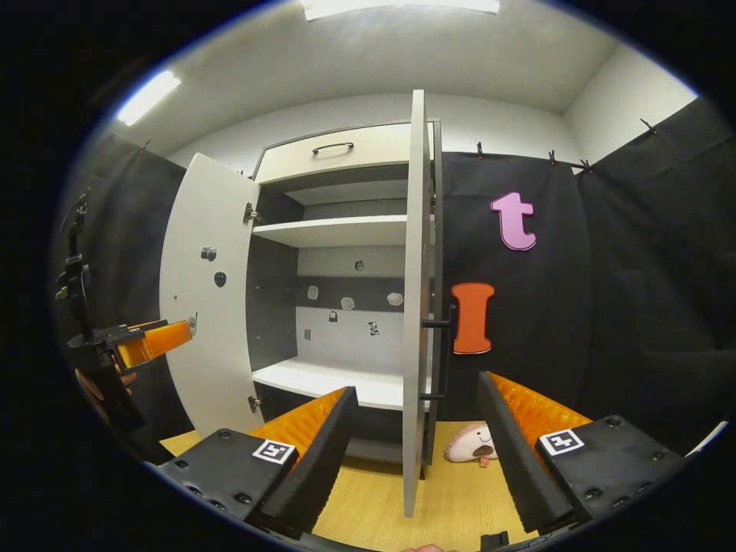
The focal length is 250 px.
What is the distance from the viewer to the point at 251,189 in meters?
0.35

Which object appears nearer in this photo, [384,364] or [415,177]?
[415,177]

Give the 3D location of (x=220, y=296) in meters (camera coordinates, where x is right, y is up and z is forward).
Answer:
(-0.213, -0.030, 0.304)

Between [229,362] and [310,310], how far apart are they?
0.691ft

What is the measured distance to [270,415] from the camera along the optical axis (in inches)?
14.53

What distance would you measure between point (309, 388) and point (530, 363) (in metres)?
0.45

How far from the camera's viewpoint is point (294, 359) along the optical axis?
0.46 metres

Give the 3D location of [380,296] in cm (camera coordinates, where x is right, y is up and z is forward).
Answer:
(2.3, -4.2, 44.9)

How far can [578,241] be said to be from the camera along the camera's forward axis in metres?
0.41

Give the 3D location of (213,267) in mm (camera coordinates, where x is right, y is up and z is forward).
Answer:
(-216, 14, 292)

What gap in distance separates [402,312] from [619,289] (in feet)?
1.62

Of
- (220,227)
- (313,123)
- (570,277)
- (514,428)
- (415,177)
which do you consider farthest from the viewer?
(313,123)

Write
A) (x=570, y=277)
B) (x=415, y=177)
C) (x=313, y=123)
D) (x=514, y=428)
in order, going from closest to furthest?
1. (x=514, y=428)
2. (x=415, y=177)
3. (x=570, y=277)
4. (x=313, y=123)

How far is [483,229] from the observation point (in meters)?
0.47

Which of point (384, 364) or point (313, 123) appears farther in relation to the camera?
point (313, 123)

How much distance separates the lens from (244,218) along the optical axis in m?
0.34

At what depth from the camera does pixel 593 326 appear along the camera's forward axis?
0.38 metres

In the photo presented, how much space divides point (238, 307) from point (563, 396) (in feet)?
2.36

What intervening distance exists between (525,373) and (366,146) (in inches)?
23.20

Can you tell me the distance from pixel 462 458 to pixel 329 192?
0.60 meters

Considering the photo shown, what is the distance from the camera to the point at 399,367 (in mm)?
426

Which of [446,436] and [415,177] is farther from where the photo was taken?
[446,436]

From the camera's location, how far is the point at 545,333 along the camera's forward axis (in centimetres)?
41.8
